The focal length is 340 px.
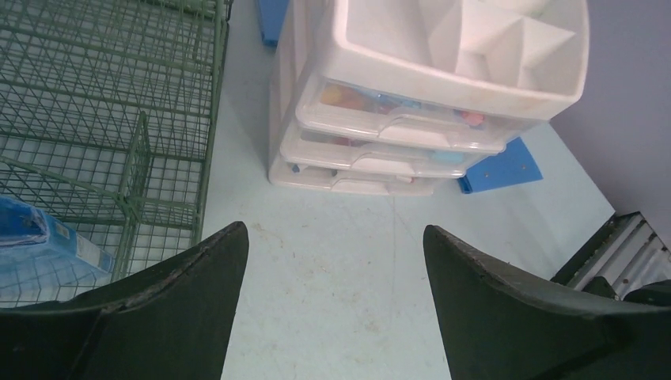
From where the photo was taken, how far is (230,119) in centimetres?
42.3

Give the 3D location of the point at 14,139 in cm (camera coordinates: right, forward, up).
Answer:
(-31.7, 33.2, 5.1)

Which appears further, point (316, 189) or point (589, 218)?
point (589, 218)

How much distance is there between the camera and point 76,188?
0.331m

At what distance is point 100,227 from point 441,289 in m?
0.336

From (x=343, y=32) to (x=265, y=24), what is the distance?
0.322 meters

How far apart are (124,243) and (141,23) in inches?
11.35

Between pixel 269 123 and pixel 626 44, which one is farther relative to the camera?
pixel 626 44

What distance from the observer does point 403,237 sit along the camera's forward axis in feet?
1.465

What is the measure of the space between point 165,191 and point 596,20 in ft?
2.411

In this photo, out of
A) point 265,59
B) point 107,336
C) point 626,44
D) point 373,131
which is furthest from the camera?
point 626,44

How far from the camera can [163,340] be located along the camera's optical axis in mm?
79

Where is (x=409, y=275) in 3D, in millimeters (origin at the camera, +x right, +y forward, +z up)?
(91, 428, -106)

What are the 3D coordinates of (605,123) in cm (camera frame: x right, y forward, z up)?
(50.5, 63.4, 12.9)

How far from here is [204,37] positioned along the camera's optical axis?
45.3 centimetres

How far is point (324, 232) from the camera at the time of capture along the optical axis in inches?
16.15

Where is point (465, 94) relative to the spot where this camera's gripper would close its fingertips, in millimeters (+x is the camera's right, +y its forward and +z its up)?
(102, 114, 93)

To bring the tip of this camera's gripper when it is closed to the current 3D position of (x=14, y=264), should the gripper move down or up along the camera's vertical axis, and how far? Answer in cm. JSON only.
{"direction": "down", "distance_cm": 2.5}

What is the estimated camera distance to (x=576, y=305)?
0.201 ft

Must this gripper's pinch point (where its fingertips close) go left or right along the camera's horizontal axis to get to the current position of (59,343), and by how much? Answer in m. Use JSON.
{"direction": "left", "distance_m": 0.041}

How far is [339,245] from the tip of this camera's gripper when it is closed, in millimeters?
265

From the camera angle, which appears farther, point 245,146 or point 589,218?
point 589,218

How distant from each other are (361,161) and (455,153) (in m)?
0.107

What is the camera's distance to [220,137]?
40.9cm

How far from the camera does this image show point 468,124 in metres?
0.328

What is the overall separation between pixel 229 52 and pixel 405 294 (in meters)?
0.393

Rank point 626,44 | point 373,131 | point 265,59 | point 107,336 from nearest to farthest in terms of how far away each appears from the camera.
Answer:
point 107,336 < point 373,131 < point 265,59 < point 626,44
